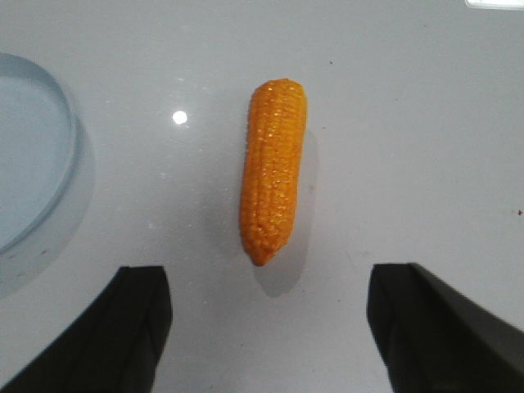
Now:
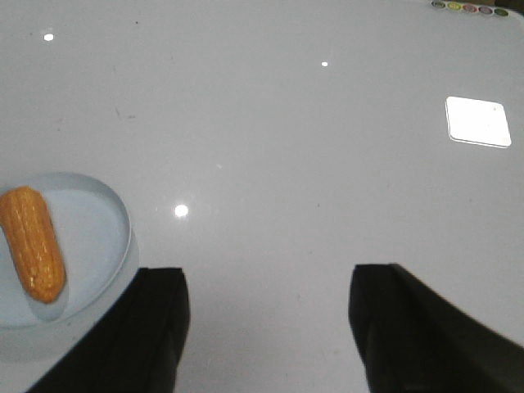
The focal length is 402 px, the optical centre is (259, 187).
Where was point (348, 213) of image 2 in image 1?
[369, 69]
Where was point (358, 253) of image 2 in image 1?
[386, 121]
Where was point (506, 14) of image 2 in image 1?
out of view
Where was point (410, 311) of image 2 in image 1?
on the gripper
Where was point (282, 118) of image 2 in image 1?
out of view
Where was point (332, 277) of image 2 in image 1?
[354, 156]
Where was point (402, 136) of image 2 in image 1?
out of view
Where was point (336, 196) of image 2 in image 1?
[350, 49]
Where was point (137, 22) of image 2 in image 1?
out of view
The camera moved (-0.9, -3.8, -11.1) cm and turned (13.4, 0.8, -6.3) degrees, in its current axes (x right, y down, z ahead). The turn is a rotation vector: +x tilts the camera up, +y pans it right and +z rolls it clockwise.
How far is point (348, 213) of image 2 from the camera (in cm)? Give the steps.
In image 1: (369, 69)
Lens distortion: small
Without the rotation = (369, 69) rotated by (-13.4, -0.8, 6.3) degrees = (366, 178)
Parallax in y = 178 - 213 = -35 px
Pixels from centre = 178 - 187 = -9 px
Depth = (focal length · move down - pixels from centre · move ahead) / parallax = (402 · (-3.8) - (-9) · (-11.1)) / (-35) = (-1527.6 - 99.9) / (-35) = -1627.5 / (-35) = 46.5 cm
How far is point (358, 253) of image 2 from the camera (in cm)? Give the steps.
In image 1: (386, 121)
Lens distortion: small
Without the rotation = (386, 121) rotated by (-13.4, -0.8, 6.3) degrees = (380, 229)
Parallax in y = 229 - 253 = -24 px
Pixels from centre = 229 - 187 = 42 px
Depth = (focal length · move down - pixels from centre · move ahead) / parallax = (402 · (-3.8) - 42 · (-11.1)) / (-24) = (-1527.6 - (-466.2)) / (-24) = -1061.4 / (-24) = 44.2 cm
